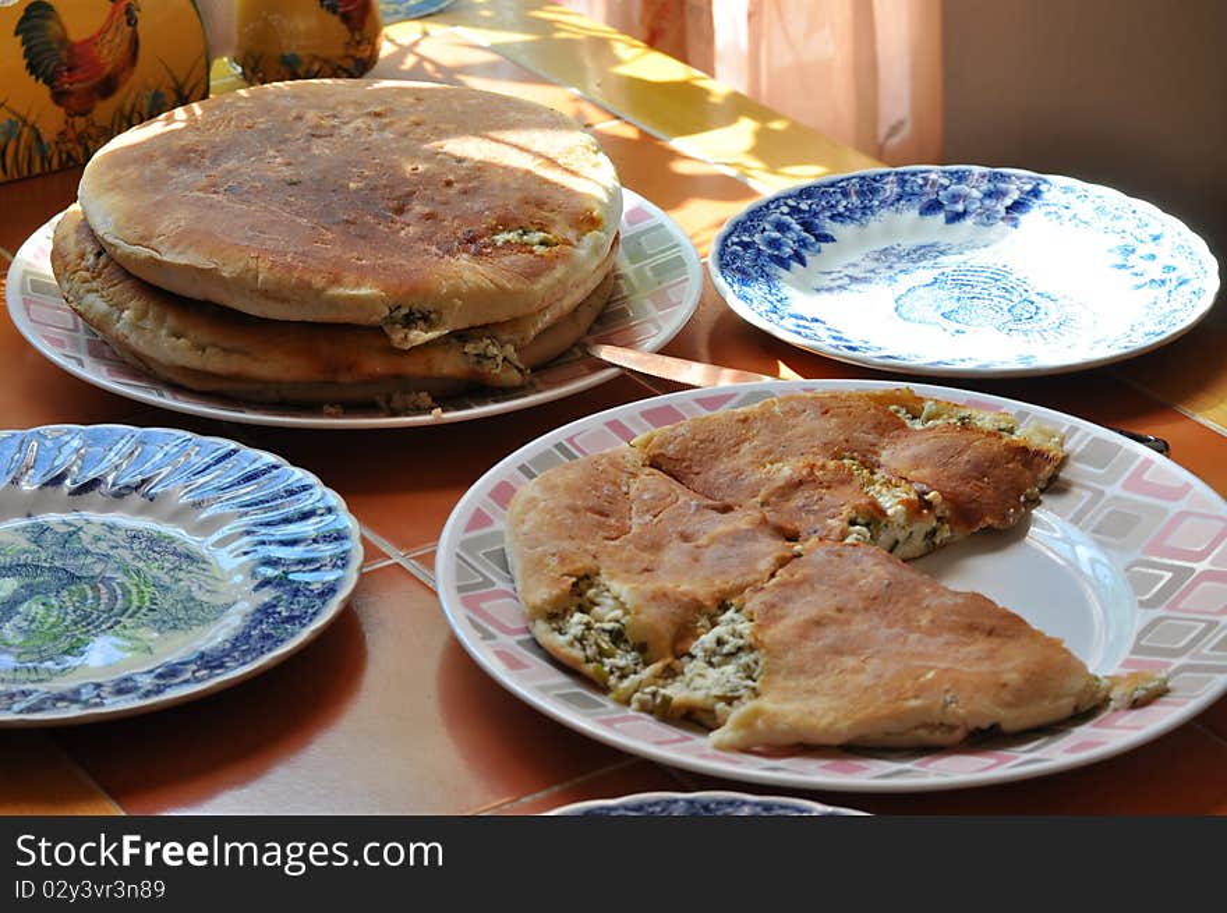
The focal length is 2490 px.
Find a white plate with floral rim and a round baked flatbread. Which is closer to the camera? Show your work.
White plate with floral rim: at (702, 806), depth: about 75.9 cm
Round baked flatbread: at (290, 344), depth: about 99.7 cm
Compare the depths: 75.9 < 99.7
Closer: white plate with floral rim
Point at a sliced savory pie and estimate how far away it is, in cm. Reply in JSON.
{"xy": [798, 574], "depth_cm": 86.1}
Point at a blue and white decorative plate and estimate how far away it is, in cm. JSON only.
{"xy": [964, 271], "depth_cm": 115.8}
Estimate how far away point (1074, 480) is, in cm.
95.7
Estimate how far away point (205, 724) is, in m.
0.854
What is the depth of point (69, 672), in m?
0.849
